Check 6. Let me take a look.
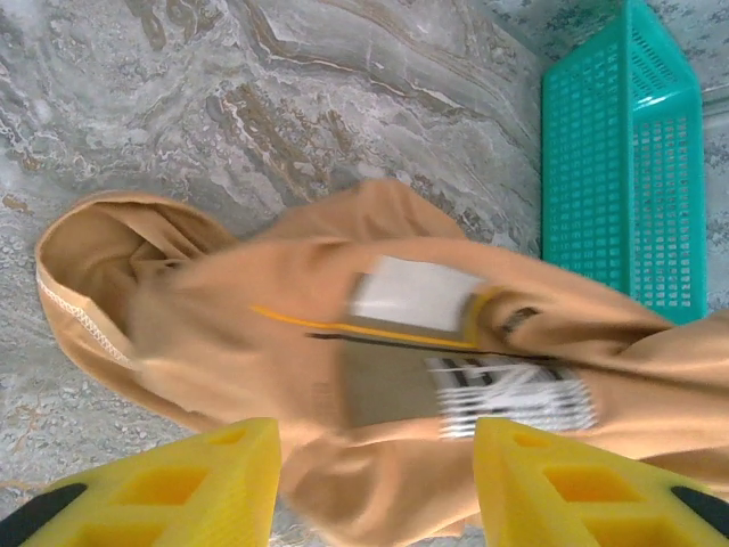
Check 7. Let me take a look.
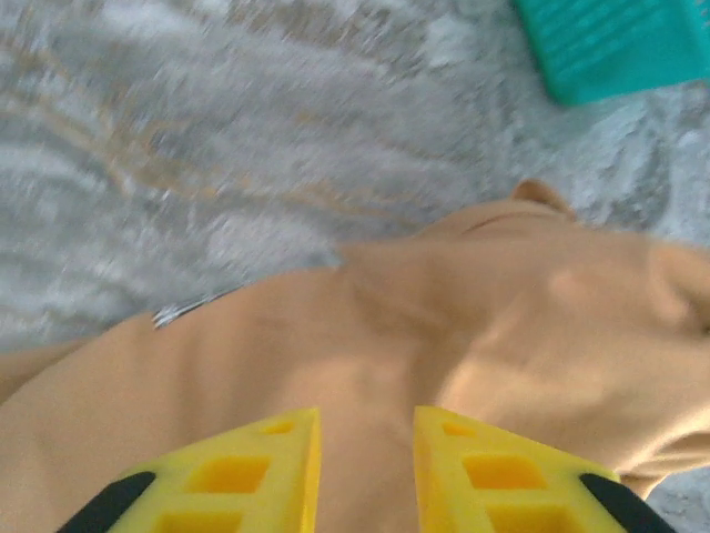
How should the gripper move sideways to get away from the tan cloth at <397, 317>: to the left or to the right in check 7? left
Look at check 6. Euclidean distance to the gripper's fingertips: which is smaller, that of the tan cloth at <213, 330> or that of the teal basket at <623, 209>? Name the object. the tan cloth
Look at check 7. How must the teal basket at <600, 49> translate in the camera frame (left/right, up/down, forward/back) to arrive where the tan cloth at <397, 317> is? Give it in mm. left by 131 mm, down by 154 mm and back by 78 mm
